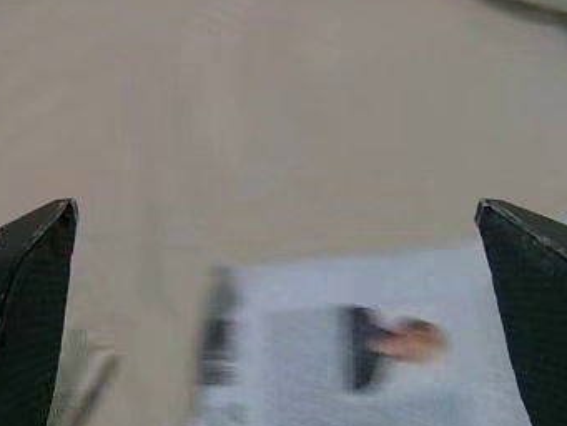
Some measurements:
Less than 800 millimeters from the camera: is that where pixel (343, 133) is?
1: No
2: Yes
2

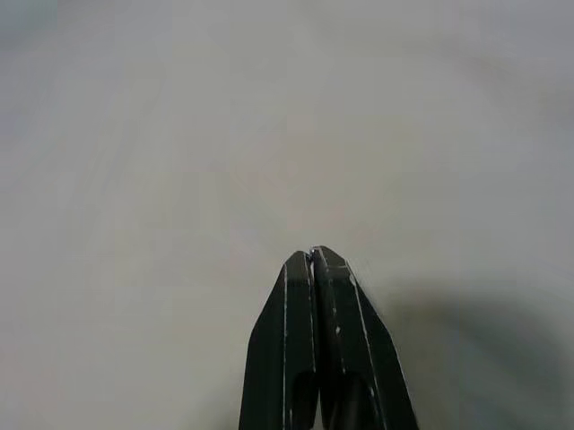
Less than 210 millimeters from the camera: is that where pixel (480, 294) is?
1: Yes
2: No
1

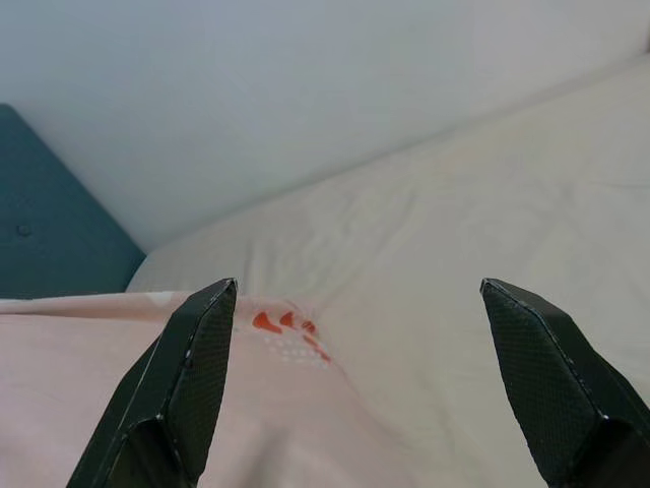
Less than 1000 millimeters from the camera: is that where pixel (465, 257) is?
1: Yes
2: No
1

